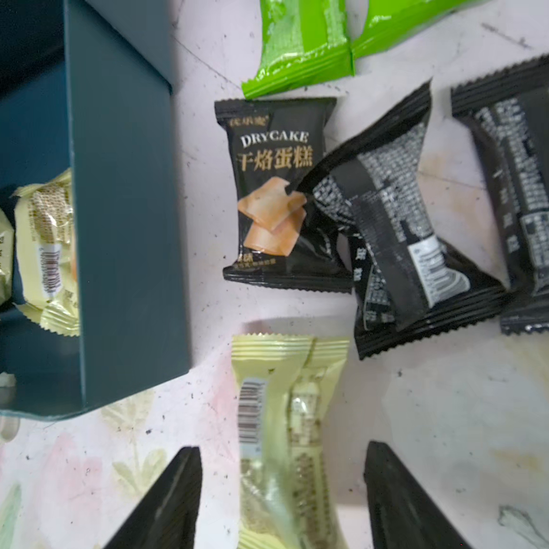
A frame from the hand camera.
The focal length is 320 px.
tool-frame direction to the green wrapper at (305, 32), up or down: up
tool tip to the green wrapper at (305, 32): 152 mm
